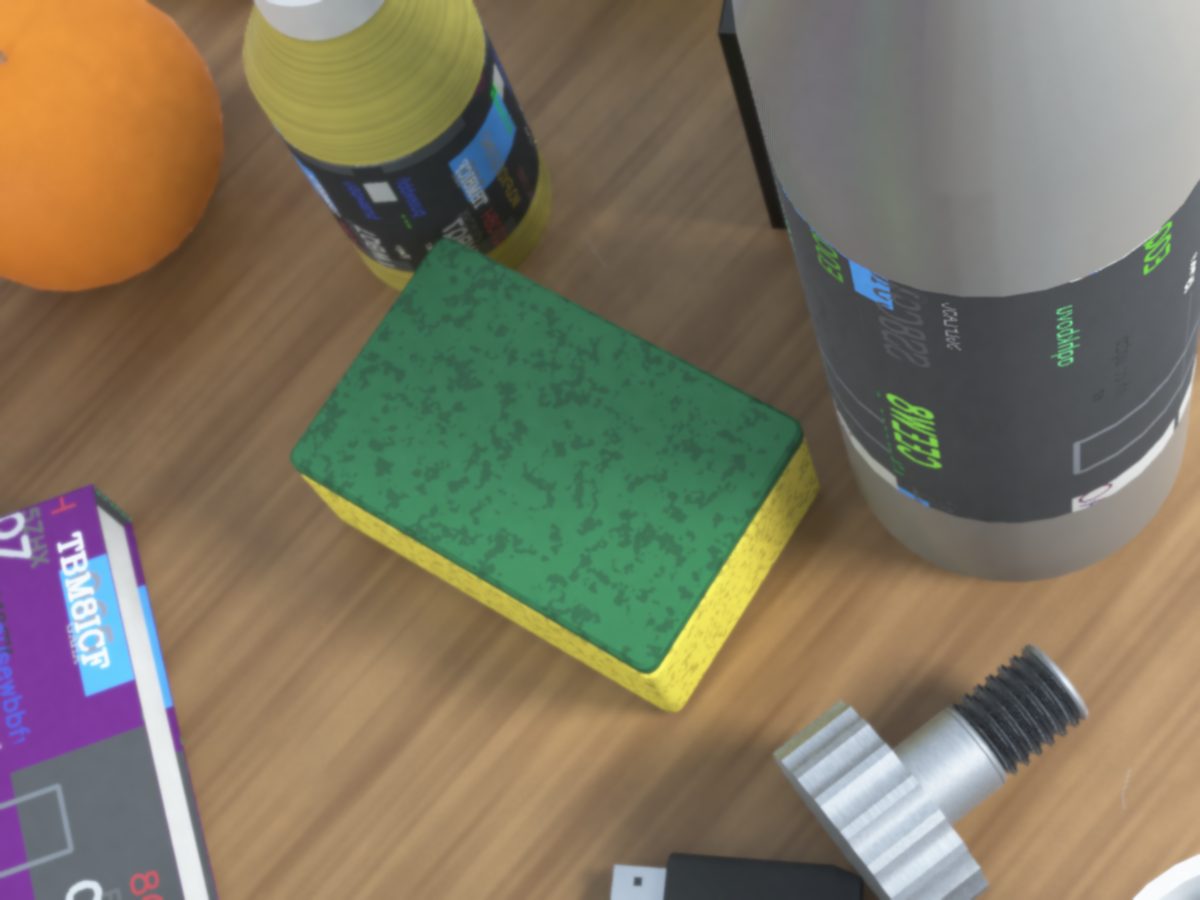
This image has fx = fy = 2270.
The depth of the bolt at (927, 777) is 45.5 cm.
The range from the camera to the sponge at (561, 470) is 48.9 cm.
The z-distance from the camera to the point at (482, 408) is 49.8 cm.
